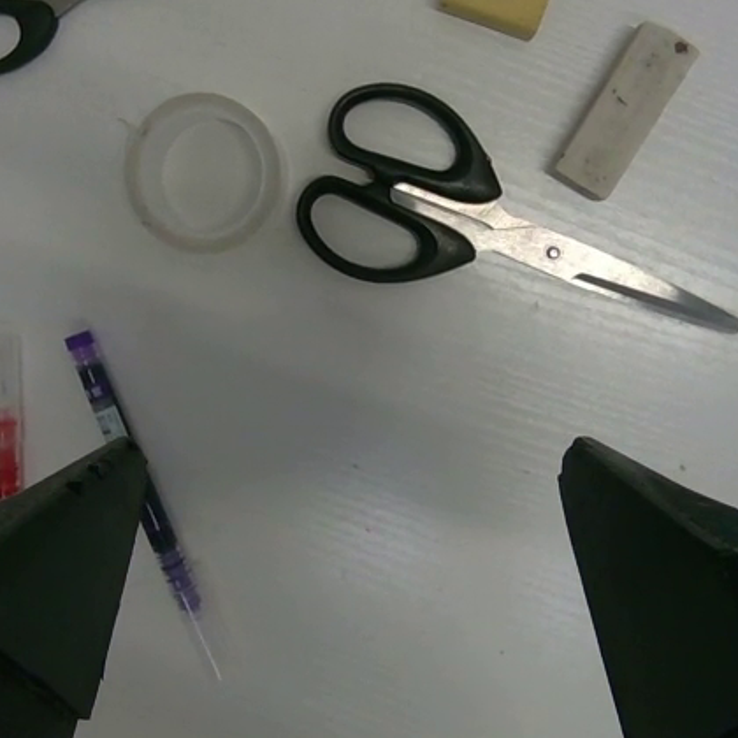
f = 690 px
If you had to move the small white bar located at (628, 86) by hand to line it up with the gripper, which sideways direction in the image would you move it?
Answer:
Left.
Getting the blue-violet pen located at (159, 528) to the small white bar located at (628, 86) means moving it which way on screen, right or left?
Answer:
Right.
For moving the small white bar located at (628, 86) to the blue-violet pen located at (159, 528), state the direction in the image: up or down.
Answer:
Down.
